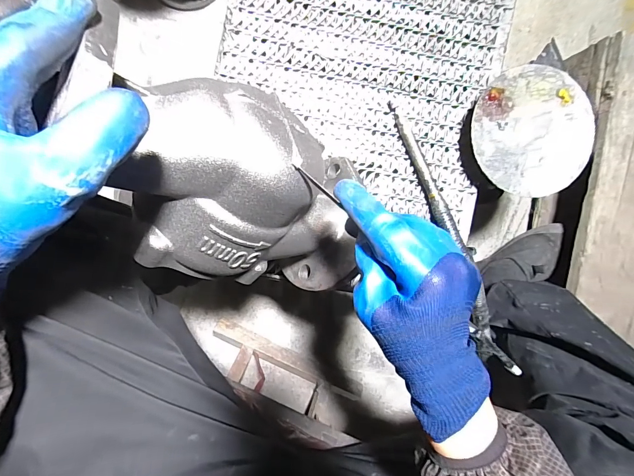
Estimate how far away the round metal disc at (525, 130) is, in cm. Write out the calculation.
Endpoints: (532, 63), (532, 198)
Actual span ≈ 17.8 cm
Apparent span = 198 − 63 = 135 px
Focal length ≈ 330 px
Distance from the camera = focal length × actual span / apparent span = 330 × 17.8 / 135 = 43.5 cm
